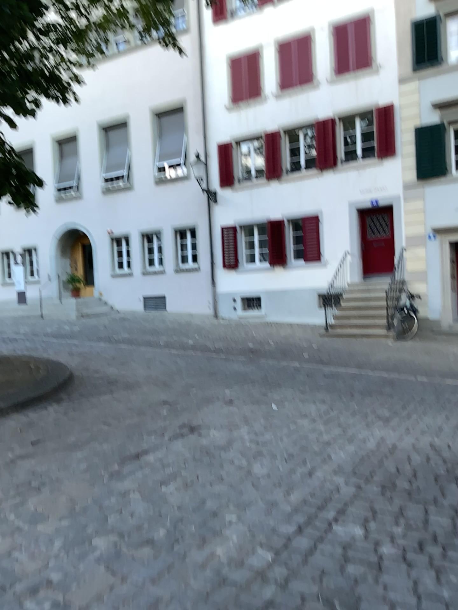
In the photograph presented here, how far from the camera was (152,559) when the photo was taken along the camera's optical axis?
8.02 ft

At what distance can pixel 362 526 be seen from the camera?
2.84 m

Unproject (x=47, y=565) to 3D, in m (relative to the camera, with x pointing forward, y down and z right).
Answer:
(2.39, 1.25, -0.85)

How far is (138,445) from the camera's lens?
4.17 m

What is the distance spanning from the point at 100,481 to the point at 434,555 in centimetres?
208

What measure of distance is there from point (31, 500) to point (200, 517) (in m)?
1.06

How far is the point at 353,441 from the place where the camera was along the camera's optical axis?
447cm

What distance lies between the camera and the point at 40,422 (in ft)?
15.6

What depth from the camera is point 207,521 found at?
285cm

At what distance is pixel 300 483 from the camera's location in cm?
347

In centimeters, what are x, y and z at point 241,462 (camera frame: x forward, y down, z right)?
(386, 125, 10)

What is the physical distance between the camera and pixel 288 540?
2662 mm

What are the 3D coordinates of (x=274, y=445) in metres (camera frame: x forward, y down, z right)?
(4.29, 1.24, 0.39)

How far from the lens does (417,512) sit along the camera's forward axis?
9.97 ft
